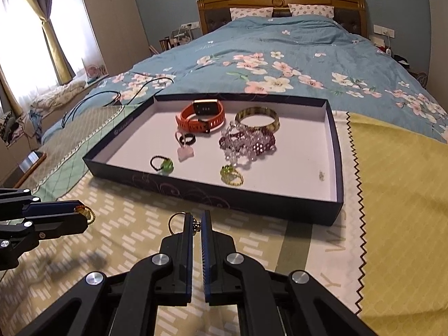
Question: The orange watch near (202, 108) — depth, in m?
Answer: It's 0.323 m away.

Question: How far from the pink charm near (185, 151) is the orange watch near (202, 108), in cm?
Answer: Estimated: 9.9 cm.

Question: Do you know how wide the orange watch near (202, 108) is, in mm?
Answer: Around 73 mm, I'd say.

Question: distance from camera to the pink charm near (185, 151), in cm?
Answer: It's about 26.1 cm away.

